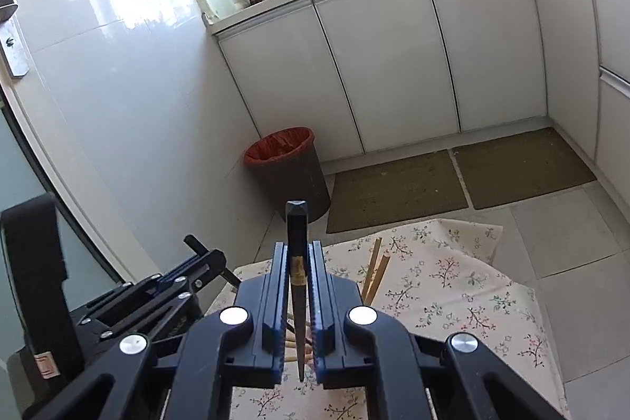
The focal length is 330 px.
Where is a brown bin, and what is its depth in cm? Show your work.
Position in the image: (284, 164)
Endpoints: (260, 184), (321, 169)
Span in pixels = sqrt((321 - 260)^2 + (184 - 169)^2) = 63 px
Actual span ≈ 22.2 cm
Depth = focal length * actual span / span in pixels = 330 * 22.2 / 63 = 116.3 cm
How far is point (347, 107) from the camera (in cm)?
121.2
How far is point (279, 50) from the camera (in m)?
1.14
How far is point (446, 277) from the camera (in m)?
0.49
